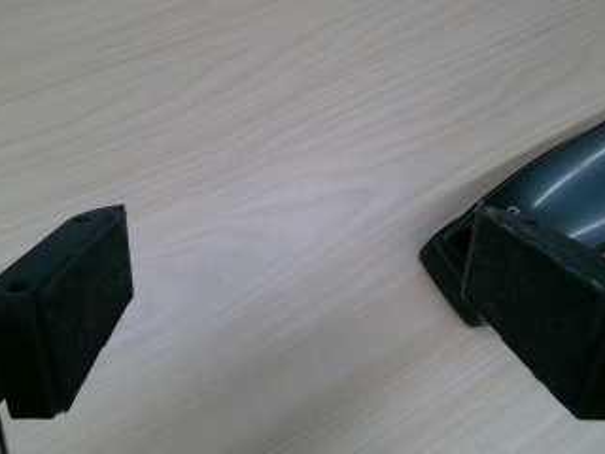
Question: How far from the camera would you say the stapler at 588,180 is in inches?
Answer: Approximately 8.3 inches.

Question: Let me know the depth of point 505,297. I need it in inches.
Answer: I'd estimate 3.6 inches.

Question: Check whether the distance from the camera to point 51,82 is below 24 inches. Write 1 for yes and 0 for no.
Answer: 1

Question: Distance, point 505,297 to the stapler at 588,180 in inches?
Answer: roughly 6.3 inches

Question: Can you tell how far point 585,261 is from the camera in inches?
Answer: Approximately 3.0 inches.

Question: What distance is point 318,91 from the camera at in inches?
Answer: It's 10.4 inches away.

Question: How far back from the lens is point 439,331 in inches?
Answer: Roughly 7.7 inches from the viewpoint.

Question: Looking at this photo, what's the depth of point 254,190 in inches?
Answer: Close to 8.8 inches.

